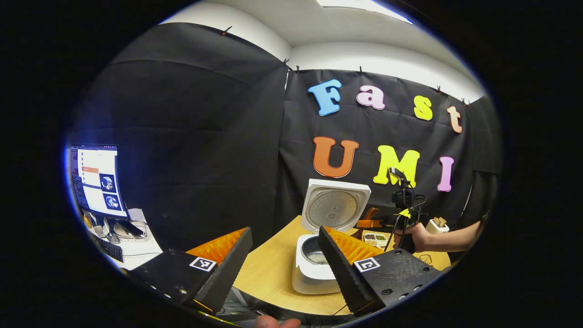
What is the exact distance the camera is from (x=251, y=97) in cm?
76.4

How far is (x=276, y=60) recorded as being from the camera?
2.729ft

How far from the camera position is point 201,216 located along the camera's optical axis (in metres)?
0.629

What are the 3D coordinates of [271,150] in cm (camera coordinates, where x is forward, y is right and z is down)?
(96.0, -12.9, -11.4)

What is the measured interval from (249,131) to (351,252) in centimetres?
83.4

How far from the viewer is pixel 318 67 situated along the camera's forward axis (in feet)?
3.029

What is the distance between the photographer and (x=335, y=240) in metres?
0.110

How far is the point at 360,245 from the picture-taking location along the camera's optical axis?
94 mm

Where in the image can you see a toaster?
(437, 225)

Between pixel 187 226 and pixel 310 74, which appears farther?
pixel 310 74

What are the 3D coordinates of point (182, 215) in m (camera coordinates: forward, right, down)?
(0.543, -0.544, 0.286)

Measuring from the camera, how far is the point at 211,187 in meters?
0.672

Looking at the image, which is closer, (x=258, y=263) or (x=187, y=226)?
(x=258, y=263)

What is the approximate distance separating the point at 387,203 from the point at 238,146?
1015 millimetres

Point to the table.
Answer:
(268, 277)

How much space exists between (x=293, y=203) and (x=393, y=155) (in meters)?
0.805

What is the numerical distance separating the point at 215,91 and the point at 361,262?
0.827m

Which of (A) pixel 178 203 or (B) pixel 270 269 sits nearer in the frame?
(B) pixel 270 269

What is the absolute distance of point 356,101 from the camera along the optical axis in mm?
851
